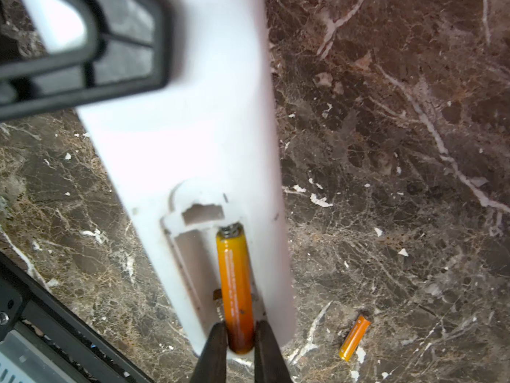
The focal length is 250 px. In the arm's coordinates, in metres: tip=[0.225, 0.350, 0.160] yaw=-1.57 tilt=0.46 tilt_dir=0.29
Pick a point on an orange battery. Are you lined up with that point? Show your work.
Orange battery: at (349, 346)
Going straight down, the gripper lands at: (235, 335)
Gap right in the image: about 0.087 m
Gap up in the image: about -0.084 m
Image right, in the arm's axes = (cos(yaw), sin(yaw)) = (cos(-1.57), sin(-1.57)) = (0.001, -1.000)
Image up, in the arm's axes = (-sin(yaw), cos(yaw)) = (1.000, 0.001)
Move = gap right * image right + gap up * image up = 0.087 * (0.001, -1.000) + (-0.084) * (1.000, 0.001) = (-0.084, -0.087) m
Goal = tip + move = (0.225, 0.350) + (-0.084, -0.087) = (0.141, 0.263) m
Distance to move = sqrt((-0.084)^2 + (-0.087)^2) = 0.121 m
Lined up (within 0.02 m)? 0.121 >= 0.02, so no
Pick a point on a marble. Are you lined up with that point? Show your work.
Marble: at (430, 68)
Going straight down, the gripper lands at: (235, 335)
Gap right in the image: about 0.148 m
Gap up in the image: about 0.147 m
Image right, in the arm's axes = (cos(yaw), sin(yaw)) = (cos(-1.57), sin(-1.57)) = (0.001, -1.000)
Image up, in the arm's axes = (-sin(yaw), cos(yaw)) = (1.000, 0.001)
Move = gap right * image right + gap up * image up = 0.148 * (0.001, -1.000) + 0.147 * (1.000, 0.001) = (0.147, -0.148) m
Goal = tip + move = (0.225, 0.350) + (0.147, -0.148) = (0.372, 0.202) m
Distance to move = sqrt(0.147^2 + (-0.148)^2) = 0.209 m
Lined up (within 0.02 m)? 0.209 >= 0.02, so no
